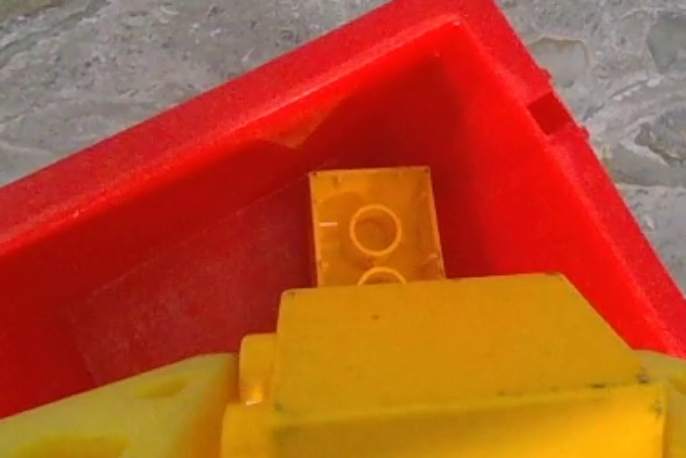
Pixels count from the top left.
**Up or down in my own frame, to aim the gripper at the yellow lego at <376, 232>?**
down

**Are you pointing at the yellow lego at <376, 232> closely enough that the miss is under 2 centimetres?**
no

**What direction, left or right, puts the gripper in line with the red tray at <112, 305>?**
left

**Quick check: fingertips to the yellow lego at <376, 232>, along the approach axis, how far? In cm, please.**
8

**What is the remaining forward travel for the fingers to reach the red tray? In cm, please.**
7

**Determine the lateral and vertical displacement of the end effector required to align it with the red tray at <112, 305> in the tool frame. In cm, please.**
8 left, then 5 down

